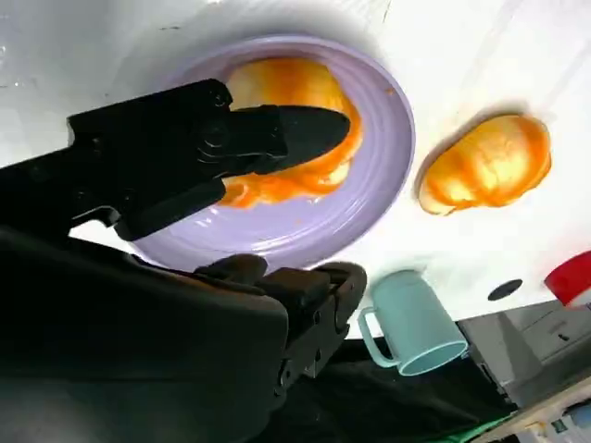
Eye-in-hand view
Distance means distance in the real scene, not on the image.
> Give an estimate of the distance between point (x=414, y=303) and point (x=587, y=169). Reply in plain English.
They're about 8.8in apart.
> Give an estimate of the distance between point (x=572, y=221) and point (x=542, y=116). Reply in plain English.
They're about 8.9in apart.
> Give an estimate of the distance between point (x=51, y=70) and point (x=409, y=422). Reply in plain English.
They're about 35.9in apart.
> How much distance separates the camera from point (x=409, y=422)? Reply in plain English.
Close to 32.0in.
> Which one's further back, point (x=587, y=169) or point (x=446, y=114)? Reply in plain English.
That's point (x=587, y=169).
